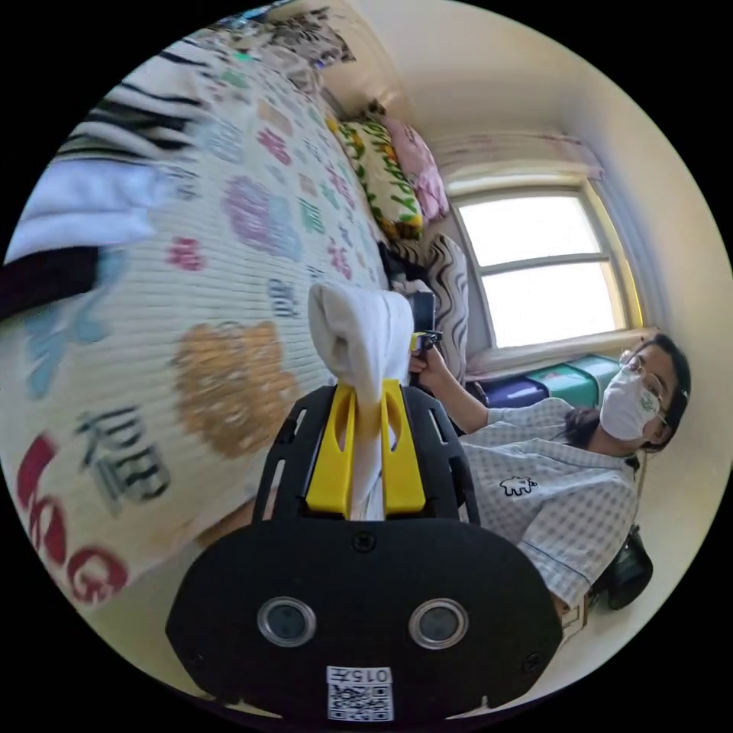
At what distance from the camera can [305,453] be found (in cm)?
7.6

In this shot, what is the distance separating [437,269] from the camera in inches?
41.73

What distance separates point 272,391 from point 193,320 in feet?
0.416

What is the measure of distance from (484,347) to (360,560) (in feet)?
5.250

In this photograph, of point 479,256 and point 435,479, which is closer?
point 435,479

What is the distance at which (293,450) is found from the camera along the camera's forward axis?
3.02 inches

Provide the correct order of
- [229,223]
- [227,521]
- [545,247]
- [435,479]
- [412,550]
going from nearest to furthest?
[412,550]
[435,479]
[227,521]
[229,223]
[545,247]

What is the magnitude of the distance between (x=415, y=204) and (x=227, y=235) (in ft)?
3.990

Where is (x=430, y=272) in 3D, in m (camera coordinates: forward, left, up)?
(1.082, -0.327, 0.561)

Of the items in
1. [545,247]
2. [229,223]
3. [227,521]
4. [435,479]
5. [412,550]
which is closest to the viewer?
[412,550]

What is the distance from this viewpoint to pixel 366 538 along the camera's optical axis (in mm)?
48

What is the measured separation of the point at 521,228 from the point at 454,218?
2.090ft

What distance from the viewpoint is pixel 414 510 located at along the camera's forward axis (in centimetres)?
6.0

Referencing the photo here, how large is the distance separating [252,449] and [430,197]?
1.554 meters

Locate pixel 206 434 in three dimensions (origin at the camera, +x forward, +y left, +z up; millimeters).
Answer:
(164, 156, -57)

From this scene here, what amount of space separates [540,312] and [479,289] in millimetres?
578

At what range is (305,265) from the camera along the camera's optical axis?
0.355m

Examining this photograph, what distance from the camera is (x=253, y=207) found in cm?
24.2

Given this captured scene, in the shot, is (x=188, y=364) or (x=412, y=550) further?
(x=188, y=364)

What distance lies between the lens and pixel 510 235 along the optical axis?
1.346 m

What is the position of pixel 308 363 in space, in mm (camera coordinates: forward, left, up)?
(313, 93, 17)

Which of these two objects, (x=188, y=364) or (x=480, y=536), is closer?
(x=480, y=536)

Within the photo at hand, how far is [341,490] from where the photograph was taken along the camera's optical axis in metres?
0.065
